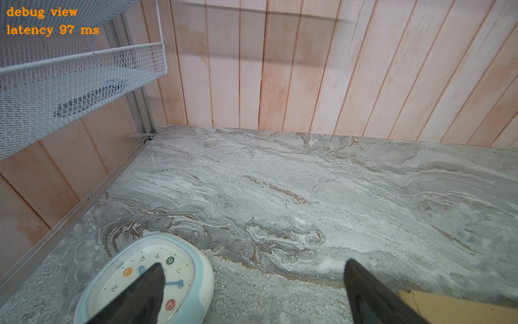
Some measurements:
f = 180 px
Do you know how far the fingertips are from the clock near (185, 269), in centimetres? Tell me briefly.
Around 10.4 centimeters to the clock near (185, 269).

